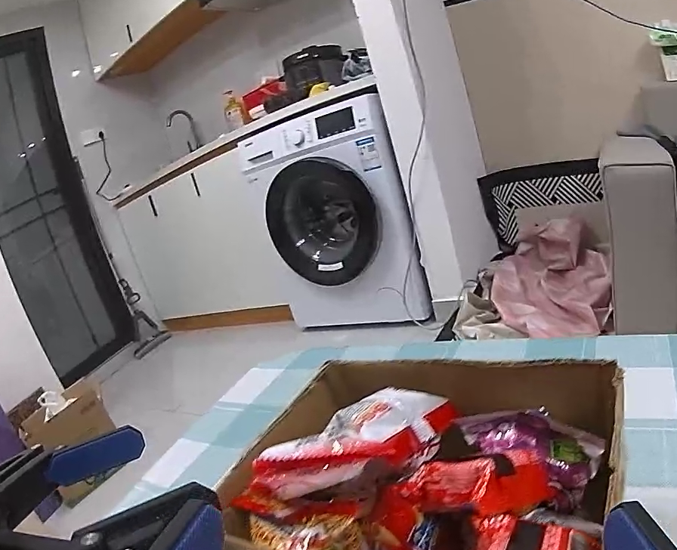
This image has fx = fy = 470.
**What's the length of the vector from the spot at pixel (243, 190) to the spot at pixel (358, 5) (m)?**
1.01 m

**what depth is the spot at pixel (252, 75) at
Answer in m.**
2.43 m

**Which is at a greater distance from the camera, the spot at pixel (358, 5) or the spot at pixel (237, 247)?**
The spot at pixel (237, 247)

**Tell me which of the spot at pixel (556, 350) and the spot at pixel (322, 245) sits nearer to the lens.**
The spot at pixel (556, 350)

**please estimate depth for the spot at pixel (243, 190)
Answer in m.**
2.21 m

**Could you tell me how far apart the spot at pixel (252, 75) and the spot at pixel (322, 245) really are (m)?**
1.13 m

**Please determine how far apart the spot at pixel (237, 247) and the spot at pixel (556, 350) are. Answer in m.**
2.07 m

